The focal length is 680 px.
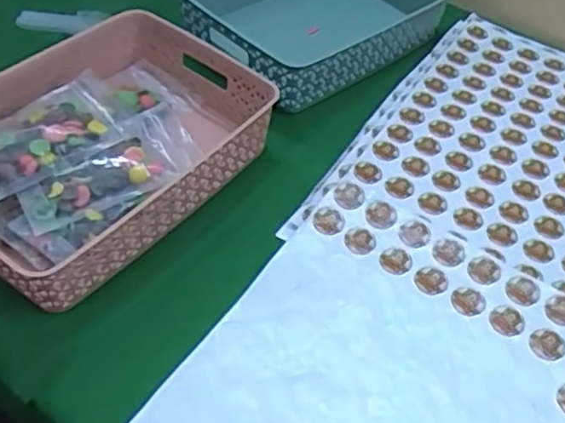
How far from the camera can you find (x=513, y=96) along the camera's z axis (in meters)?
0.867

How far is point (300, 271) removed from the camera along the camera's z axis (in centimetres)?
65.1

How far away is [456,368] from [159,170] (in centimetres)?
33.4

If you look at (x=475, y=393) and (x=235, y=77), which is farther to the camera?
(x=235, y=77)

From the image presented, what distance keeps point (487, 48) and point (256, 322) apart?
0.556 meters

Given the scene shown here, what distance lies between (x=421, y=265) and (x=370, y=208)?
80 millimetres

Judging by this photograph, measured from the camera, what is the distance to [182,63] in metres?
0.796

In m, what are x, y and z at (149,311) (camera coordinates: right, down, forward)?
(-0.115, 0.087, 0.613)

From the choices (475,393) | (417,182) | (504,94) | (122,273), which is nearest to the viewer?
(475,393)

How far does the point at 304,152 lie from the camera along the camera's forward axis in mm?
751

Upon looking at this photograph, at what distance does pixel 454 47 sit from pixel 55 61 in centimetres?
52.2

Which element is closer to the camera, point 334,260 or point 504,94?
point 334,260

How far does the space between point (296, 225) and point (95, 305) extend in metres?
0.203

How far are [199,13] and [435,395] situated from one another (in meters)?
0.526

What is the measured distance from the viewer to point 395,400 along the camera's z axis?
56.7cm

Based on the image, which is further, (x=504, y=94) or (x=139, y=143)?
(x=504, y=94)

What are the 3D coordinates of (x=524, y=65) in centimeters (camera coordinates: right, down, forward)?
(33.9, -20.5, 92.5)

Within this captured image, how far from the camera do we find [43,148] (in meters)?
0.658

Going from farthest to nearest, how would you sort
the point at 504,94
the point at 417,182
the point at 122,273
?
the point at 504,94, the point at 417,182, the point at 122,273

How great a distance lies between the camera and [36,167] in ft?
2.143

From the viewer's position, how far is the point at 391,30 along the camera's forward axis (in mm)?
836

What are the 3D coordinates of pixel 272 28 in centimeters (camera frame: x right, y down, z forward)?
(-1.3, -26.6, 97.9)

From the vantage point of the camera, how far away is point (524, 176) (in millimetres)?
759
